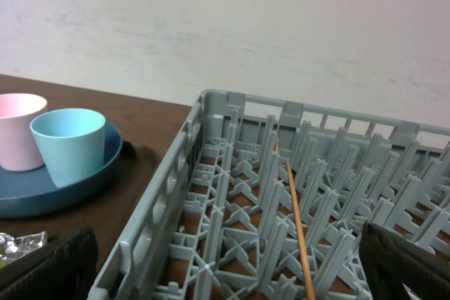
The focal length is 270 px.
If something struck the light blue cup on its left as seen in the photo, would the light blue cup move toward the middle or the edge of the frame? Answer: the middle
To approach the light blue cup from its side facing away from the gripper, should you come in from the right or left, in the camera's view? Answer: left
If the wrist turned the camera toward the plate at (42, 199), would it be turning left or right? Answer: left
